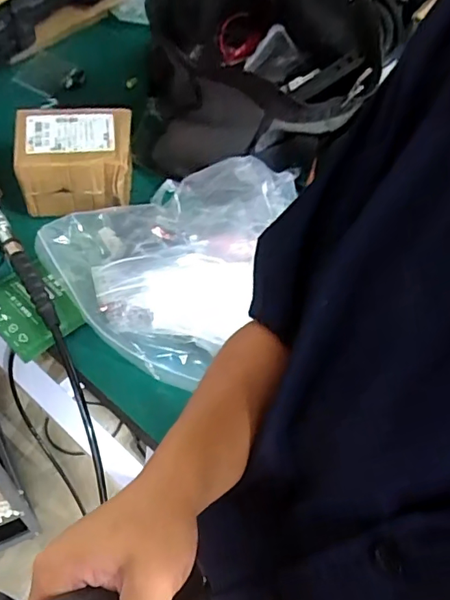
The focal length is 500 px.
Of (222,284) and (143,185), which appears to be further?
(143,185)

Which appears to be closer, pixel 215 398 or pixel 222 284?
pixel 215 398

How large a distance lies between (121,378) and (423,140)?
20.39 inches

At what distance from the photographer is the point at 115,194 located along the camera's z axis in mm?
854

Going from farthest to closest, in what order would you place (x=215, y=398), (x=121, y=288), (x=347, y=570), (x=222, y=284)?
(x=222, y=284)
(x=121, y=288)
(x=215, y=398)
(x=347, y=570)

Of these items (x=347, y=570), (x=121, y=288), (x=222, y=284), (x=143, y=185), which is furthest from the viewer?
(x=143, y=185)

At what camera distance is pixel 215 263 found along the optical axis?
772 millimetres

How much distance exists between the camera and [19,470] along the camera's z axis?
4.526 ft

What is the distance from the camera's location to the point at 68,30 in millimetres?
1089

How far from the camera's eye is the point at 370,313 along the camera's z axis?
27.1 centimetres

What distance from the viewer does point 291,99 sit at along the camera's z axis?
32.43 inches

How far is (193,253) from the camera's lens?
0.77m

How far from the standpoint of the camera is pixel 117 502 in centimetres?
24.9

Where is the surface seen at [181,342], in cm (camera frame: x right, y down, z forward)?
(-6.4, 6.9, 71.4)

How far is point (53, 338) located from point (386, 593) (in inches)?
23.08

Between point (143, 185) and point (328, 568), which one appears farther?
point (143, 185)

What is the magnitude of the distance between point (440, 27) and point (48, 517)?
1.42 meters

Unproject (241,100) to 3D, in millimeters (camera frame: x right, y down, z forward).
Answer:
(9, -248, 838)

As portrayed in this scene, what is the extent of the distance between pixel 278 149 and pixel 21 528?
3.308 feet

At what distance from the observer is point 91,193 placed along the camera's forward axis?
0.84m

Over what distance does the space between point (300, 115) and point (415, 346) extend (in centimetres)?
61.7

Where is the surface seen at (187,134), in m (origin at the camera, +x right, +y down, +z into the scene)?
(-0.071, -0.227, 0.897)

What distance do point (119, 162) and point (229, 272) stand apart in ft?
0.77
